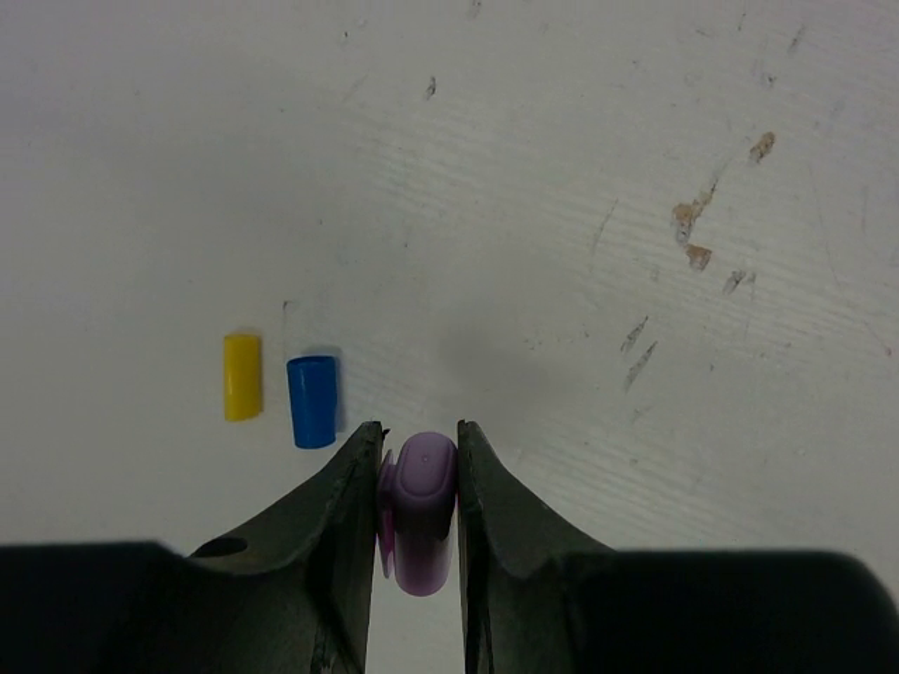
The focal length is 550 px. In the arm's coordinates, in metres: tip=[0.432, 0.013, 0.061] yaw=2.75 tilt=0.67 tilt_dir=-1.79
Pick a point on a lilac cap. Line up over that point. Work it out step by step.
Lilac cap: at (416, 487)
Where the gripper would land: (427, 431)
Error right in the image ≈ 0.002 m
Error up in the image ≈ -0.003 m
Image right, in the arm's axes = (cos(yaw), sin(yaw)) = (cos(2.75), sin(2.75)) = (-0.924, 0.382)
Image up, in the arm's axes = (-sin(yaw), cos(yaw)) = (-0.382, -0.924)
Move = error right * image right + error up * image up = 0.002 * (-0.924, 0.382) + (-0.003) * (-0.382, -0.924) = (-0.001, 0.004) m
New position = tip + move = (0.432, 0.013) + (-0.001, 0.004) = (0.431, 0.017) m
Distance to move = sqrt((-0.001)^2 + 0.004^2) = 0.004 m
Already lined up (within 0.02 m)? 0.004 < 0.02, so yes
